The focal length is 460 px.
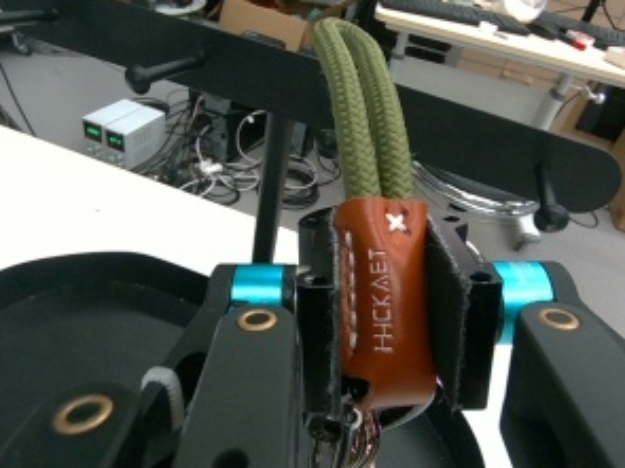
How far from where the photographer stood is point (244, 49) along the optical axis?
0.552 ft

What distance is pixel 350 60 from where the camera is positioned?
123 mm

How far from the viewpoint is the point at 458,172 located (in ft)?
0.54

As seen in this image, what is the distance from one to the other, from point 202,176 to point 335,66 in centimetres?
145.1

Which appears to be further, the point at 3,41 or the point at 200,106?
the point at 3,41

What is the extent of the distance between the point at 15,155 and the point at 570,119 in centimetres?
229.2

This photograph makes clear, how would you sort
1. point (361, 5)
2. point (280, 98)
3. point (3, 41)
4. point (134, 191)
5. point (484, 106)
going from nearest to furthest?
point (280, 98)
point (134, 191)
point (484, 106)
point (3, 41)
point (361, 5)

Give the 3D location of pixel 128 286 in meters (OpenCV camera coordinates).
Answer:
(-0.122, 0.035, 0.311)

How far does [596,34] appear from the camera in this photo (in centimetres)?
132.4

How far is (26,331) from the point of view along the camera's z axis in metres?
0.28

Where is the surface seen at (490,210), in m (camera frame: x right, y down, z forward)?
(0.364, -0.047, 0.924)

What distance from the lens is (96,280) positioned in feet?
1.01

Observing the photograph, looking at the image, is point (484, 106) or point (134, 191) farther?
point (484, 106)

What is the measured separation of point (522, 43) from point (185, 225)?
1121mm

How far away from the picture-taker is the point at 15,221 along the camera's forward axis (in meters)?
0.35

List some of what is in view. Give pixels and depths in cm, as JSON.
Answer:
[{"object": "brown leather key fob", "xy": [386, 295], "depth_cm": 8.8}, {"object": "tray", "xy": [9, 335], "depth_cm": 27.4}]

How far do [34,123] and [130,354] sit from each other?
5.537 ft

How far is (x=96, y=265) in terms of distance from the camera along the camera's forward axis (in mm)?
298
